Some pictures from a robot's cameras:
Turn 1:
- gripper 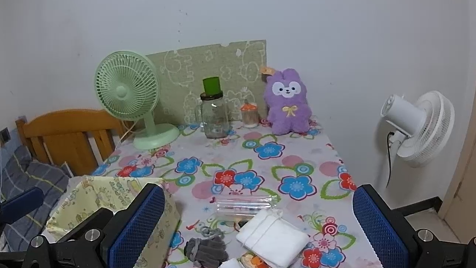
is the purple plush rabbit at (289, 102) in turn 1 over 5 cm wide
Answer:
yes
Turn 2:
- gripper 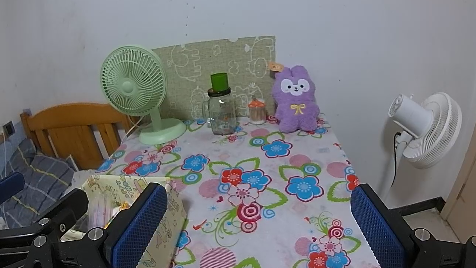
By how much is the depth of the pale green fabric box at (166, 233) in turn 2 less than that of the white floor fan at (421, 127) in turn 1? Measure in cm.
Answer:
32.9 cm
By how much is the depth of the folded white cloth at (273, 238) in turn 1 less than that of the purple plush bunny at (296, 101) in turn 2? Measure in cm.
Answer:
39.2 cm
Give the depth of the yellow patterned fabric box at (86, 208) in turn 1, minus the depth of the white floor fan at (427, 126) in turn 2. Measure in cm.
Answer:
-28.5 cm
